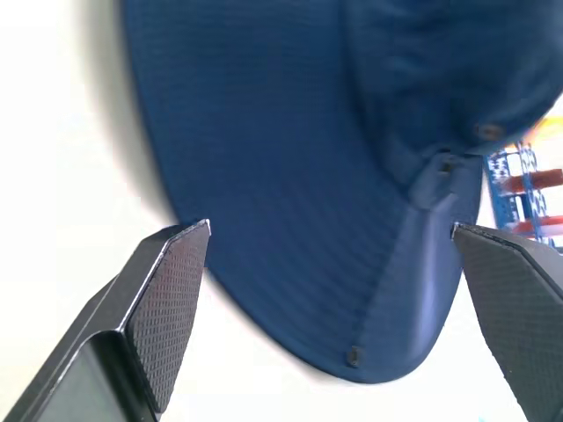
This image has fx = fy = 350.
Not the pixel distance, the real one: how far is point column 29, row 258 from point column 109, row 77?

roughly 6.4 cm

Which is nearest the camera out of point column 29, row 258 and point column 534, row 306?

point column 534, row 306

Less than 20 cm between the lens and point column 109, row 77?

yes

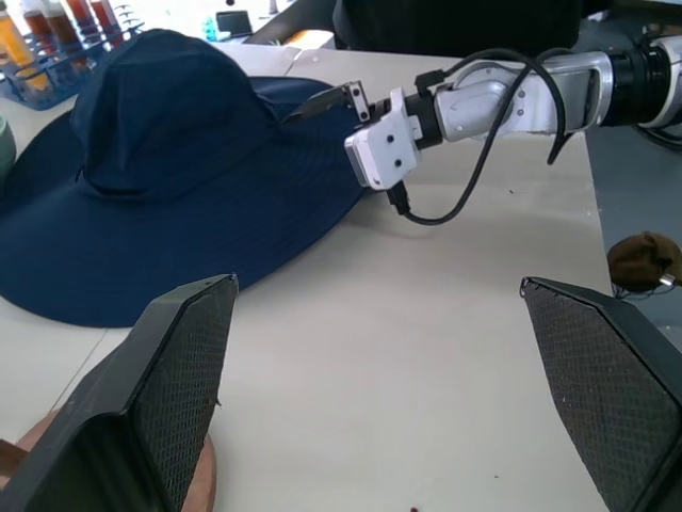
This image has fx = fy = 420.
Not the pixel distance, the real one: how far is point column 68, row 20 from point column 131, row 202?

roughly 39.3 cm

Which is nearest the camera out of point column 636, row 389 and point column 542, row 325?

point column 636, row 389

Less than 3.9 cm between the lens and point column 554, row 332?

no

